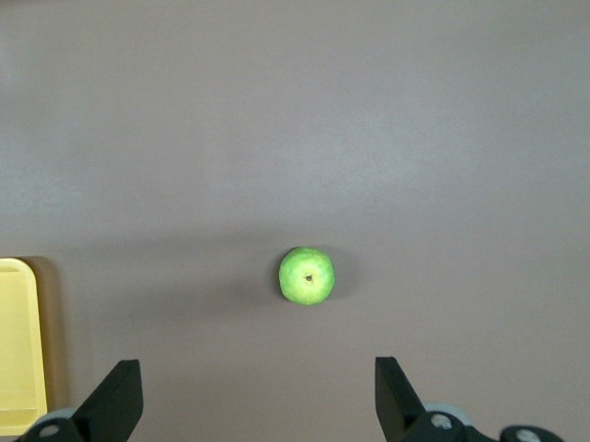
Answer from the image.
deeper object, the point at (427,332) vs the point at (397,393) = The point at (427,332).
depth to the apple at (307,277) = 52 cm.
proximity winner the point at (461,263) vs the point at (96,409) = The point at (96,409).
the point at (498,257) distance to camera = 58 cm.
